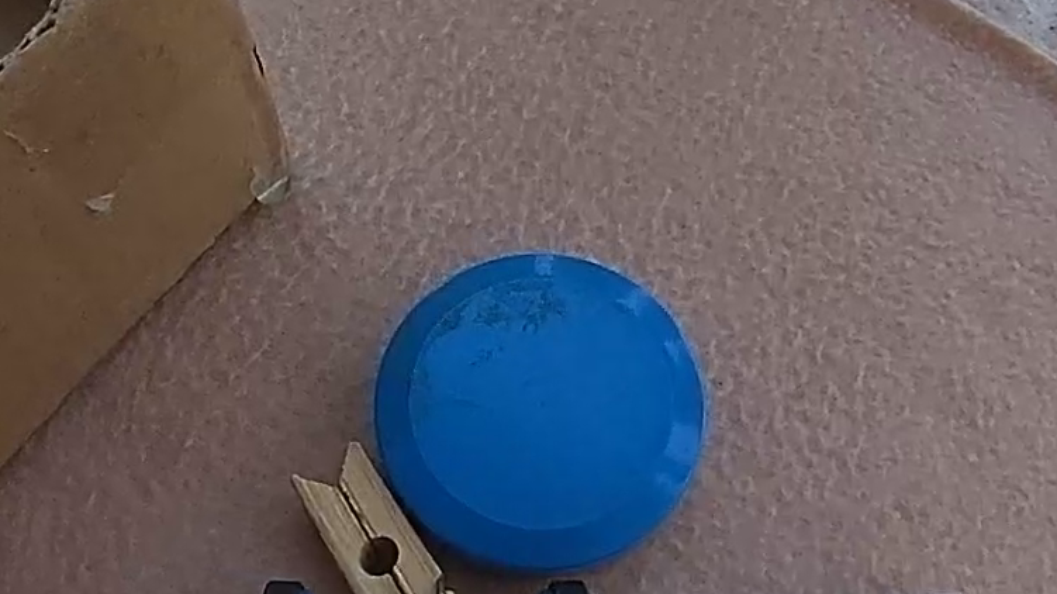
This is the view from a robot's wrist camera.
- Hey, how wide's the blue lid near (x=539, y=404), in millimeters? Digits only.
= 49
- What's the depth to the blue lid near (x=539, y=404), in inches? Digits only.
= 5
